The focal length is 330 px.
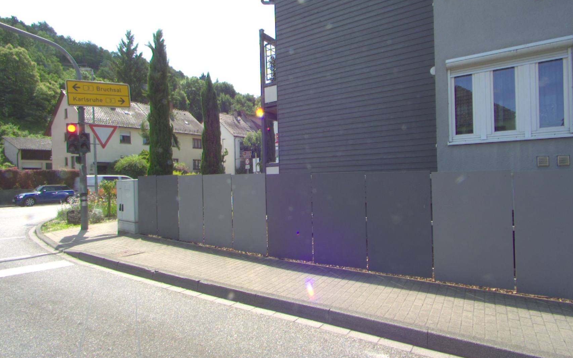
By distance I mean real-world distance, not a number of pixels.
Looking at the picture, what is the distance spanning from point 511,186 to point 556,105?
2.55m

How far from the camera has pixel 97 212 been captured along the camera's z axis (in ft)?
37.6

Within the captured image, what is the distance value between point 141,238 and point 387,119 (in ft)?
21.0

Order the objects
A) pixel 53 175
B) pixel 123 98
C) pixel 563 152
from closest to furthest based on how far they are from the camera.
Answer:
1. pixel 563 152
2. pixel 123 98
3. pixel 53 175

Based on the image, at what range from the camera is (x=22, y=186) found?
82.5 feet

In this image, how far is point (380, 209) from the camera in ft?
15.8

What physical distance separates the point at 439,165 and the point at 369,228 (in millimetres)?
3382

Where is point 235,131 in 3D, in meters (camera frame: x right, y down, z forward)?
(-8.04, -7.29, 52.44)

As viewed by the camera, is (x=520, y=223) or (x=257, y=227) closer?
(x=520, y=223)

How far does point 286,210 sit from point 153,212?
4043 mm

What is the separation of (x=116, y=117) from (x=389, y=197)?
128ft

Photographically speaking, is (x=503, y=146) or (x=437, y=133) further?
(x=437, y=133)

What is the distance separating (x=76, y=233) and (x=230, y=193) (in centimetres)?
565

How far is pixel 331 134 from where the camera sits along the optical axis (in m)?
8.71

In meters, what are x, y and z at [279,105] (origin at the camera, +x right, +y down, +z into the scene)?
(-0.21, -2.06, 9.61)

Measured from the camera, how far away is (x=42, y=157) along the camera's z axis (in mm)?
43406

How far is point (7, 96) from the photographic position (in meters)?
57.8

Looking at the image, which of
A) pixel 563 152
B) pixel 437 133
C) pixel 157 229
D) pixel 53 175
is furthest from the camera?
pixel 53 175

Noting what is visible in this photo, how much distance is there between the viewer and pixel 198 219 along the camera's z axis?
22.9 ft

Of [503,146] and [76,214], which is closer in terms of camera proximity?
[503,146]

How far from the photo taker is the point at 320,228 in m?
5.33

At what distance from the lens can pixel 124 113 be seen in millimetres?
39052

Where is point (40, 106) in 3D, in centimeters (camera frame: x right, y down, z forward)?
(-4700, -1339, 6224)
